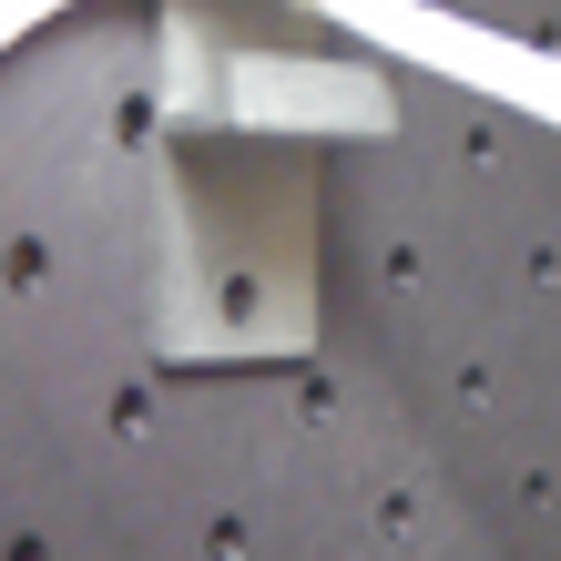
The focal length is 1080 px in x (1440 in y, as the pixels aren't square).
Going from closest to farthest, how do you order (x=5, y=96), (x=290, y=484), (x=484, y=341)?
(x=5, y=96), (x=290, y=484), (x=484, y=341)

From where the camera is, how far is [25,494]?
16.7cm

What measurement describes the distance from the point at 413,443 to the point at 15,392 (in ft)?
0.25

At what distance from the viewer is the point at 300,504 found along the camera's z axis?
191 millimetres

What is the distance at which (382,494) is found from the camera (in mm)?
200

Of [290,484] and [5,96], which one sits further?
[290,484]

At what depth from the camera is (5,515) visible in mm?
165

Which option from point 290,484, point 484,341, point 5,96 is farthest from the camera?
point 484,341

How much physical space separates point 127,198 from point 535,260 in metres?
0.09

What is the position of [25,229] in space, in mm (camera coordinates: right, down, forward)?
(-40, -6, 165)

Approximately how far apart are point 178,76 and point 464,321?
7.0cm

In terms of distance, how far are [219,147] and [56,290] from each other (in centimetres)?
3.2

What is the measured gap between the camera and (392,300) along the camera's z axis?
19.9cm

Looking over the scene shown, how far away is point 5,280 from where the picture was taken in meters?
0.17

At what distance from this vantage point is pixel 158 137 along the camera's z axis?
17.3 cm

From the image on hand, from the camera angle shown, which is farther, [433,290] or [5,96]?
[433,290]

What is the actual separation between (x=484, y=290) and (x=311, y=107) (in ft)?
0.22

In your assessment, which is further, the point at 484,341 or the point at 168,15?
the point at 484,341

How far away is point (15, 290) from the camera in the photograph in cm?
16.9

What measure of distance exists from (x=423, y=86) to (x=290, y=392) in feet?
0.17

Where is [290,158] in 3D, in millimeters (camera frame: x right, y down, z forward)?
(2, -16, 183)

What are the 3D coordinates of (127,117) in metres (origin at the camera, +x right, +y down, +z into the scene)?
(-0.026, -0.021, 0.183)

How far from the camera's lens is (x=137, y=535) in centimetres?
17.6
